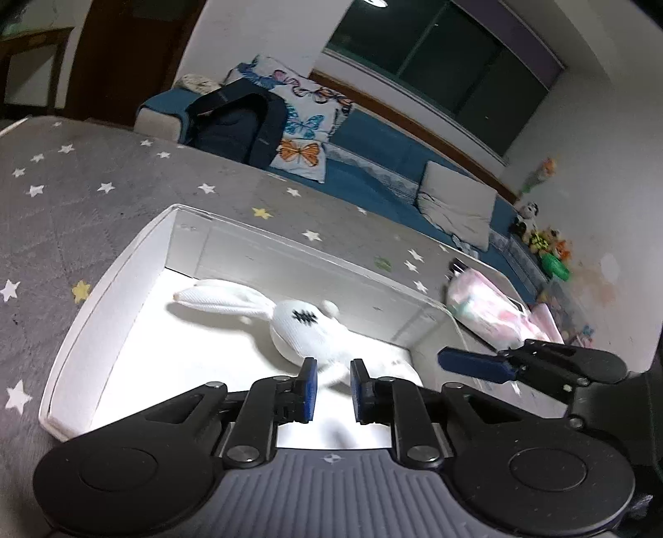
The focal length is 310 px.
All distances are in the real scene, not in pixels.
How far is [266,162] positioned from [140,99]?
139.2 cm

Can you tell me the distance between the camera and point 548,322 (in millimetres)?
461

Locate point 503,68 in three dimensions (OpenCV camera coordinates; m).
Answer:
(1.560, -2.060, 1.948)

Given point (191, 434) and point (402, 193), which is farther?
point (402, 193)

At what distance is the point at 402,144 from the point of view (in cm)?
176.2

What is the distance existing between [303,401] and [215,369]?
0.134 metres

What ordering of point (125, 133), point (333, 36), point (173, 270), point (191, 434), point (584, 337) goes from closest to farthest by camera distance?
point (191, 434) < point (173, 270) < point (125, 133) < point (584, 337) < point (333, 36)

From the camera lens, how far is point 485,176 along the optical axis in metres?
2.364

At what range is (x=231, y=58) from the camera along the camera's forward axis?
4.425 feet

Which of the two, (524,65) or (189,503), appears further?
(524,65)

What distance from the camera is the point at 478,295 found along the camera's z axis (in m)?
0.419

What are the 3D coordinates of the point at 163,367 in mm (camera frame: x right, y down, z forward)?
(-121, 54, 189)

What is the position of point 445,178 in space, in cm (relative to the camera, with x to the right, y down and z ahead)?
(72.2, -73.5, 181.7)

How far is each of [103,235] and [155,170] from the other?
15.8cm

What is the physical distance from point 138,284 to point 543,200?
279.5 cm

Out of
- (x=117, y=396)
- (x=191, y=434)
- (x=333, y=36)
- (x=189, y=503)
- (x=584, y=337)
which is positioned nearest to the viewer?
(x=189, y=503)

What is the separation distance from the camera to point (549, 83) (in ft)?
6.452

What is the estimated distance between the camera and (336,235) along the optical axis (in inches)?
17.33

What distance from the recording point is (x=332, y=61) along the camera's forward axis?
1.773 meters

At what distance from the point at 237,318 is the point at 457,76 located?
9.460 ft

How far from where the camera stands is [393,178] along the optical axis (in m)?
1.829

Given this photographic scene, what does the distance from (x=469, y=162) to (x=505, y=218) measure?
22.06 inches

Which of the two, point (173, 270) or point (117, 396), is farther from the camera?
point (173, 270)
